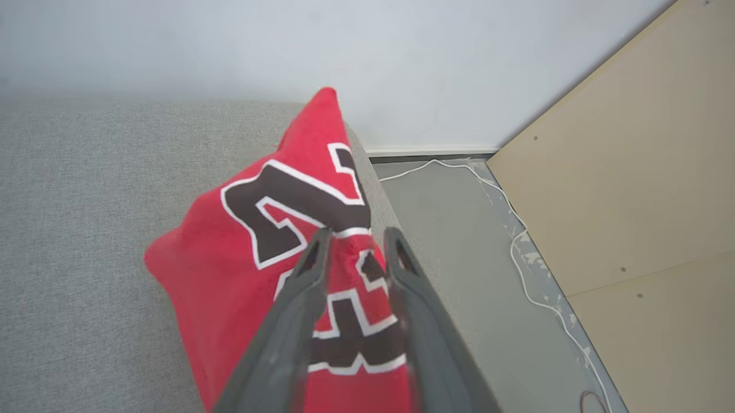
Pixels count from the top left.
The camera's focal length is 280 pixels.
Input: Farther one, point <197, 105> or point <554, 168>?
Output: The more distant is point <554, 168>.
Input: Farther one, point <661, 303> or point <572, 204>?
Output: The more distant is point <572, 204>.
Input: Farther one, the grey floor seen at <459, 229> or point <452, 162>?
Output: The more distant is point <452, 162>.
Input: Farther one, point <677, 151> or point <560, 261>?
Output: The more distant is point <560, 261>.
Input: What's the length of the vector from point <661, 303> to the grey floor seen at <459, 229>?
Output: Close to 51.6 cm.
Input: Report the point-to-point distance between point <677, 151> and point <197, 105>.
Output: roughly 96.1 cm
